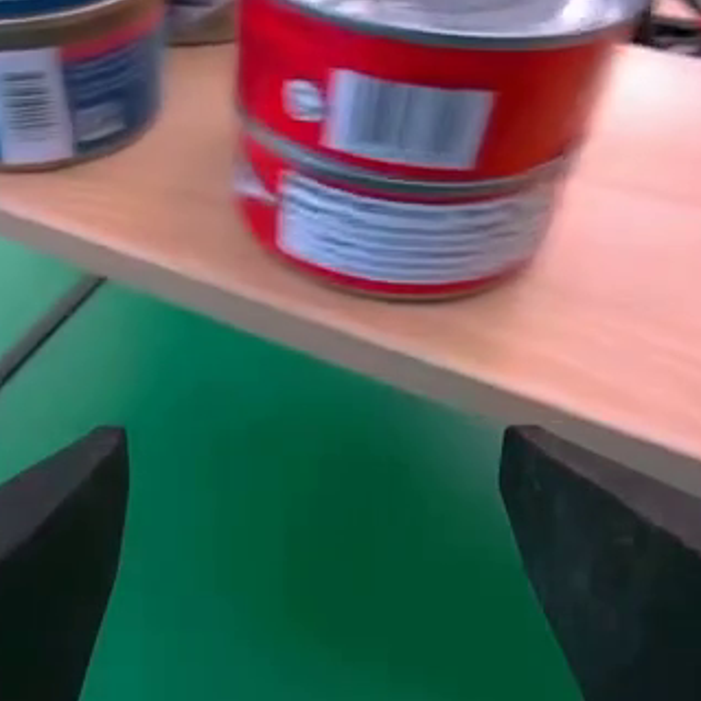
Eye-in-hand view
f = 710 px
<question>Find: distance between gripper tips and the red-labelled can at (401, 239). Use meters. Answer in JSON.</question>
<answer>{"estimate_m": 0.065}</answer>
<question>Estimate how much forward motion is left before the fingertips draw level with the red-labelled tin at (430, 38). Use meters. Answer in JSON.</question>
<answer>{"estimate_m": 0.040}</answer>
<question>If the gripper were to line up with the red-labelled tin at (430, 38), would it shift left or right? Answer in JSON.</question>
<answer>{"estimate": "right"}</answer>
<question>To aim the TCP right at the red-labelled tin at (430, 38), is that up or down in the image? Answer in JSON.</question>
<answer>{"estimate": "up"}</answer>
